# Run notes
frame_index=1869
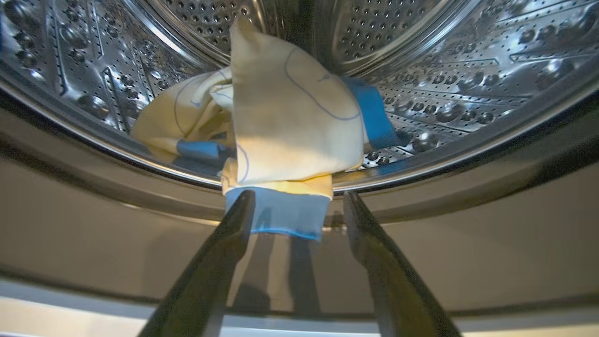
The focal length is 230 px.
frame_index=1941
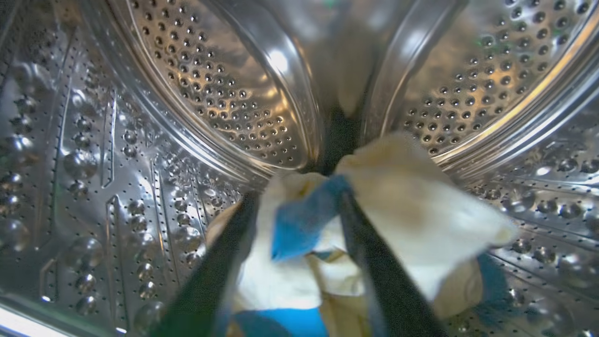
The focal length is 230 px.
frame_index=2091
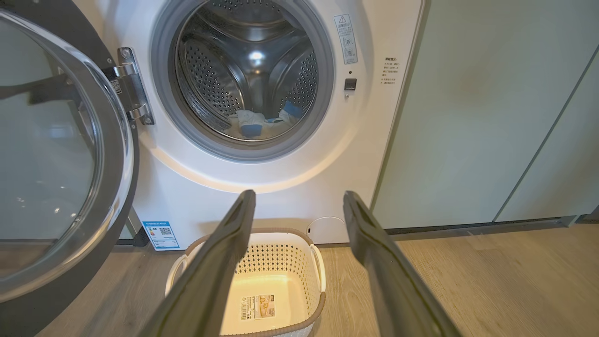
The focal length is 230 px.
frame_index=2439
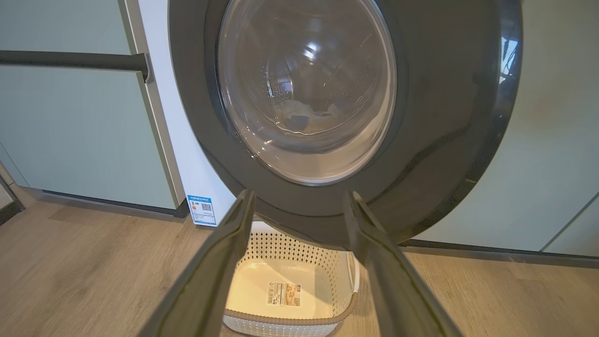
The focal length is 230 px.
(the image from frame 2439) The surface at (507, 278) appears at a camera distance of 649 mm.
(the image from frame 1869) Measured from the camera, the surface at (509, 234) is 100 mm away.
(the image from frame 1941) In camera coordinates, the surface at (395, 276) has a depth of 56 mm.
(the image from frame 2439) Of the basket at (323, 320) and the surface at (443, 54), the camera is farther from the basket at (323, 320).
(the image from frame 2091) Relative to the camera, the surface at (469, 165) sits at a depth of 564 mm.
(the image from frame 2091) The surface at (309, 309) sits 506 mm from the camera.
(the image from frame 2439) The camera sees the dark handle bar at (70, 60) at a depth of 439 mm.
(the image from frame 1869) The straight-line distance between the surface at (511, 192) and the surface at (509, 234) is 23 mm.
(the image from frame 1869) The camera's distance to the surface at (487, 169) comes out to 123 mm.
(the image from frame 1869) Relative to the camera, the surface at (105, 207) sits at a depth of 131 mm.
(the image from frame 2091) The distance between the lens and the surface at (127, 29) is 359 mm.
